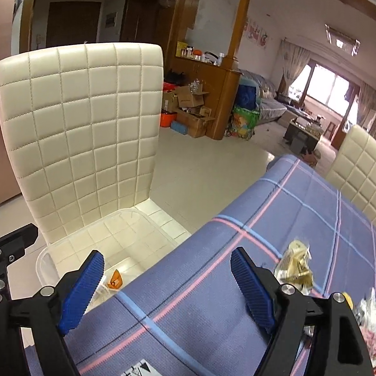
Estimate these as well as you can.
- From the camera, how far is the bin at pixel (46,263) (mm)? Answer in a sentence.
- Measured from the camera, the bin at pixel (46,263) is 287 mm away.
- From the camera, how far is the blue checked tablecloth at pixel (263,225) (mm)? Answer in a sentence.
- Measured from the camera, the blue checked tablecloth at pixel (263,225) is 268 mm away.
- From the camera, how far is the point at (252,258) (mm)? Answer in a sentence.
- Measured from the camera, the point at (252,258) is 220 mm away.
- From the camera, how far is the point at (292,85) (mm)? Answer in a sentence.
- Measured from the camera, the point at (292,85) is 4532 mm away.
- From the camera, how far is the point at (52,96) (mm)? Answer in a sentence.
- Measured from the camera, the point at (52,96) is 277 mm away.
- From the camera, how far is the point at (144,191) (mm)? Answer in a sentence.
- Measured from the camera, the point at (144,191) is 639 mm away.
